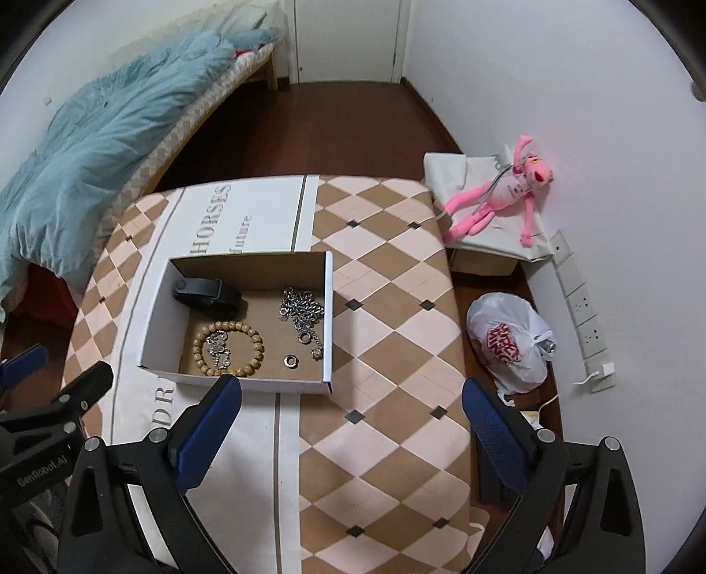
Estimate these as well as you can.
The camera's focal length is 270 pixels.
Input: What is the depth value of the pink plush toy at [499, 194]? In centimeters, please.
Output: around 68.0 centimeters
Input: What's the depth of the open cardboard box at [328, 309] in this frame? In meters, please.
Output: around 0.219 meters
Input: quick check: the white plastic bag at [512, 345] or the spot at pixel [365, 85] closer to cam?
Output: the white plastic bag at [512, 345]
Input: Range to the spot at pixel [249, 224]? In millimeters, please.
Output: around 354 millimeters
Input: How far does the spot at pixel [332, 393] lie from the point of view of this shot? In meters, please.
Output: around 0.257 meters
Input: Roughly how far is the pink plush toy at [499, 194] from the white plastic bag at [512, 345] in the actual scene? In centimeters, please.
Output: around 44.1 centimeters
